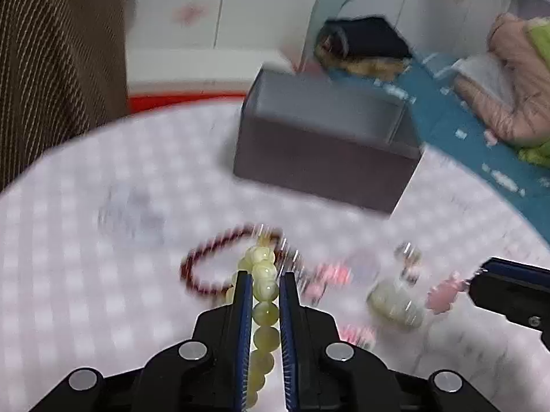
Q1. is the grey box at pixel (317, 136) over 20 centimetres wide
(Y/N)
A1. N.

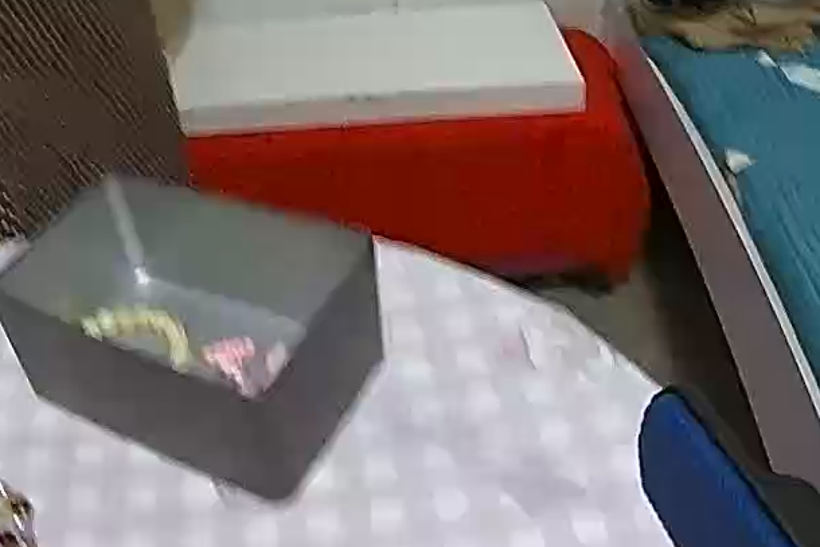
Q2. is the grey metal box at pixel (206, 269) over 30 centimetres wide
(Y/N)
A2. N.

